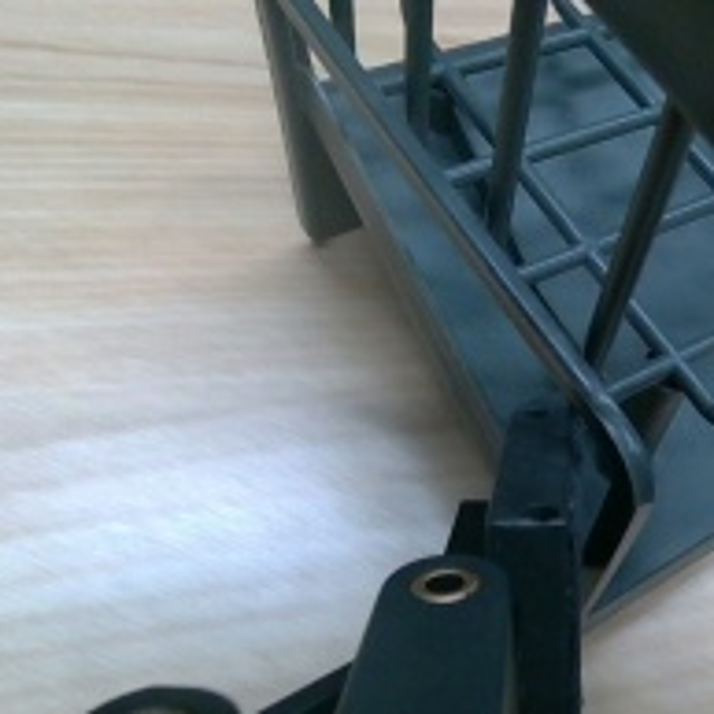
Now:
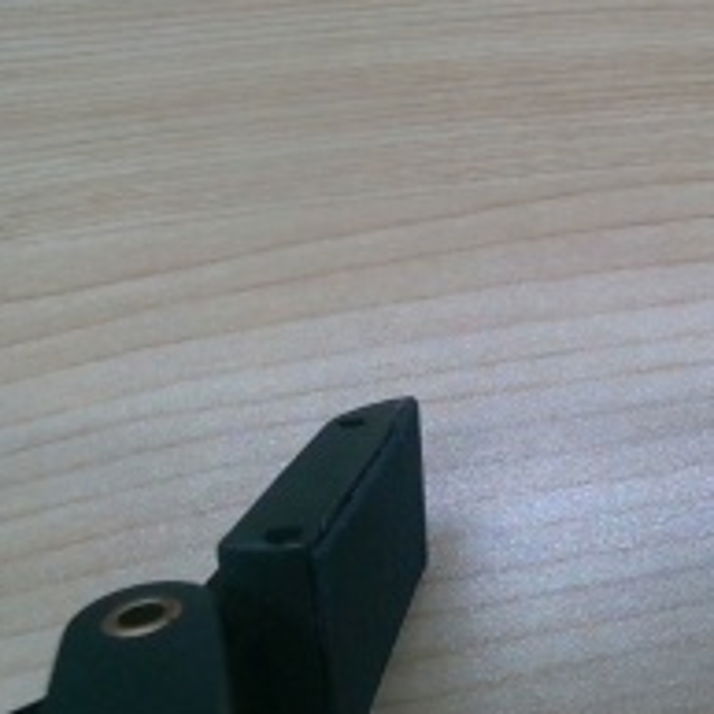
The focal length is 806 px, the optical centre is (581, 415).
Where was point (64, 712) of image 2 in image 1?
on the gripper
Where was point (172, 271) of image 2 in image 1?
out of view
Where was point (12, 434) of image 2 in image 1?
out of view
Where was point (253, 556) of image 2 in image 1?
on the gripper
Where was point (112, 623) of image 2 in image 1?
on the gripper
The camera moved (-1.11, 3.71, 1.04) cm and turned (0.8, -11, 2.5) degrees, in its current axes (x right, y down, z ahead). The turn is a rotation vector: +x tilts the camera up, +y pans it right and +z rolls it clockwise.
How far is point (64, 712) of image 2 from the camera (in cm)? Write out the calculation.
Match in image 1: it moves with the camera, so can't triangulate
Depth by eye ≈ 5.3 cm
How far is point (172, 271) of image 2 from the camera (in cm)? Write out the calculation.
Match in image 1: out of view, so can't triangulate
Depth by eye ≈ 13.0 cm
